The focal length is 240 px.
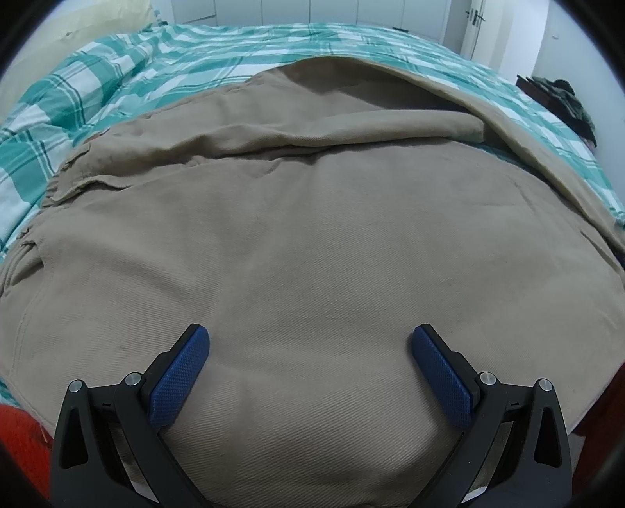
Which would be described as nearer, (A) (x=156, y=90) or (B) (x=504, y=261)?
(B) (x=504, y=261)

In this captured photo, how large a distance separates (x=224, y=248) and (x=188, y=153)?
0.098 meters

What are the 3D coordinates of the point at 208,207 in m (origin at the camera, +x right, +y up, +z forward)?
(-0.062, 0.031, 0.137)

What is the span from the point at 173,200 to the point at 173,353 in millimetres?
102

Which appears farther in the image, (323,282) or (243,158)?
(243,158)

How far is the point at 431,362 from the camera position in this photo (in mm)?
81

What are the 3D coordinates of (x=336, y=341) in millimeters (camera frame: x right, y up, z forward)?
(12, -37, 101)

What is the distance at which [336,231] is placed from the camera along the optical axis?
5.22 inches

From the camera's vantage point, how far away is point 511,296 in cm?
10.7

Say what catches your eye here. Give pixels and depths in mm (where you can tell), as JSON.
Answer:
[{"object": "bed", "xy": [195, 50]}, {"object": "pants", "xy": [312, 242], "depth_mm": 129}]

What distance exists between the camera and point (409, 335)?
0.101 m

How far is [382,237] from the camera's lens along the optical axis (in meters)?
0.130

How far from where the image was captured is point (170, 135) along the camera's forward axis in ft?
0.661

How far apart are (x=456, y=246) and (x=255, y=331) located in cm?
12.3

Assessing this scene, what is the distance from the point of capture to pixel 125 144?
0.480ft

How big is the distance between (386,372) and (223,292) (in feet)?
0.283

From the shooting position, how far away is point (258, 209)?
0.462 ft

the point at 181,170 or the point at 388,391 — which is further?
the point at 181,170
